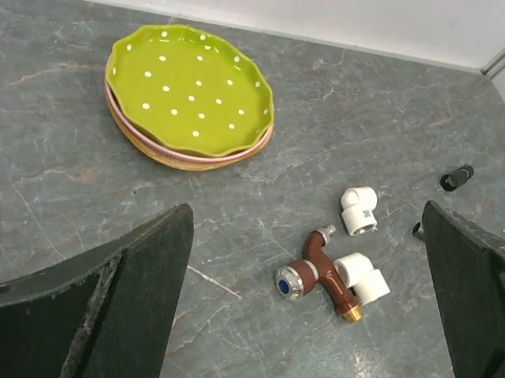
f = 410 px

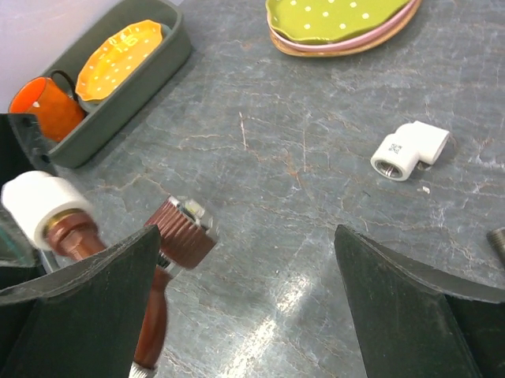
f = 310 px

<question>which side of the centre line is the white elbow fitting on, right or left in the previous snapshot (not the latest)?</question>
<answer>right</answer>
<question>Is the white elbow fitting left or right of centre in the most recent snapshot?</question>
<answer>right</answer>
